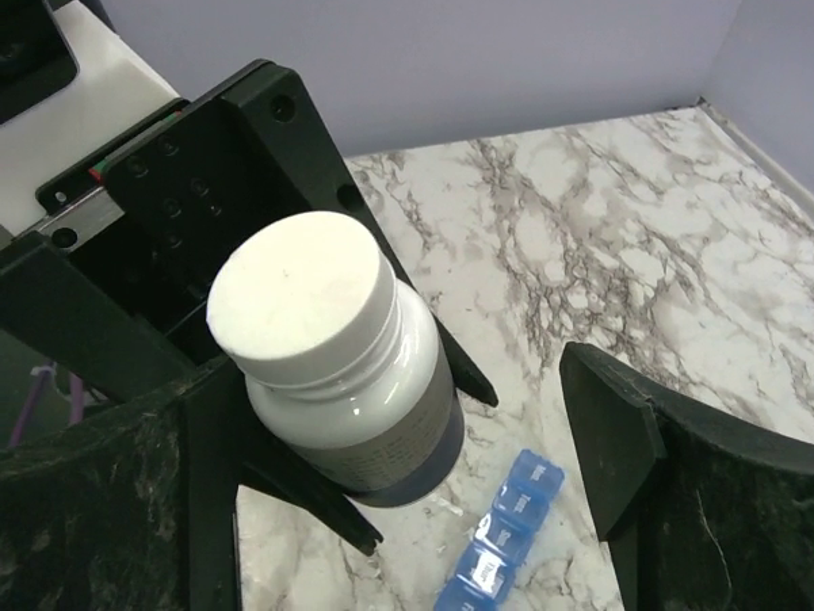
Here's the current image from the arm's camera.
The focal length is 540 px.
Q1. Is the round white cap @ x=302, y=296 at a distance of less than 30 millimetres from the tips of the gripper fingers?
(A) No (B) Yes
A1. A

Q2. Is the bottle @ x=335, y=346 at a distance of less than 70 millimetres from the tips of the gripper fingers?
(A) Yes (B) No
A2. A

